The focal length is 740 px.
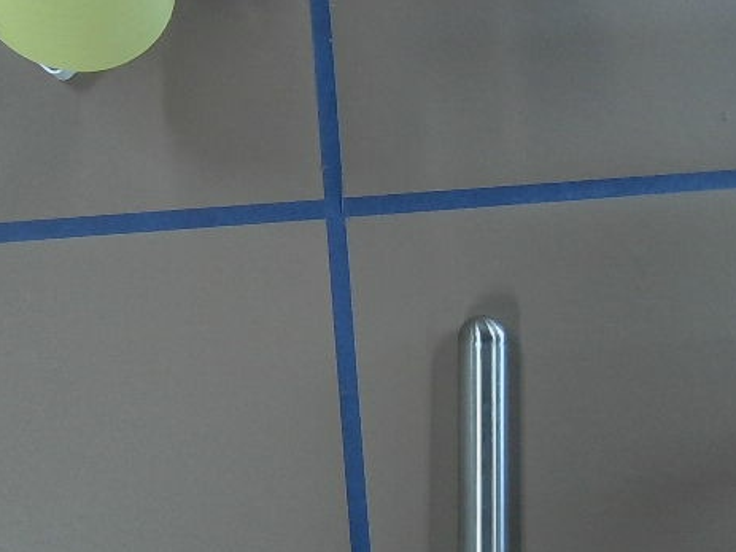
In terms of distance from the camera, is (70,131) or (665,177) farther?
(665,177)

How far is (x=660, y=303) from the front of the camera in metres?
0.390

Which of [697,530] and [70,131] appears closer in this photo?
[70,131]

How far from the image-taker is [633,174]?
38.7 centimetres

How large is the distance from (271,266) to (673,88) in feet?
0.739

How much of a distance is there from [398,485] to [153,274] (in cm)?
16.3

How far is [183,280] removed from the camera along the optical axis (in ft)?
1.190

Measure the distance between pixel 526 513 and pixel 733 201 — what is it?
7.60 inches

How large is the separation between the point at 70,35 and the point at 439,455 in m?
0.258

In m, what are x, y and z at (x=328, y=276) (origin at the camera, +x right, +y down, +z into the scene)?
(-0.020, 0.000, 0.371)

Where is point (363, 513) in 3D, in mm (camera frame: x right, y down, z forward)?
(-3, 120, 376)

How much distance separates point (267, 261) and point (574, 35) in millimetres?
193

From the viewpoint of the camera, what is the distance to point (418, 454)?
0.378 meters

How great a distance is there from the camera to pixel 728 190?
1.288ft

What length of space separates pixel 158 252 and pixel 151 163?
1.74 inches

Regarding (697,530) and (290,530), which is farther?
(697,530)

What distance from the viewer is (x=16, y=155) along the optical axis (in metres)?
0.352

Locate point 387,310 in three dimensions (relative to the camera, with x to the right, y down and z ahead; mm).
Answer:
(9, 18, 374)

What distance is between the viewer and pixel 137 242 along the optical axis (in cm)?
36.0

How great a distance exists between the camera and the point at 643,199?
38.8cm

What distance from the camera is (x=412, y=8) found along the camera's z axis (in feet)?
1.219
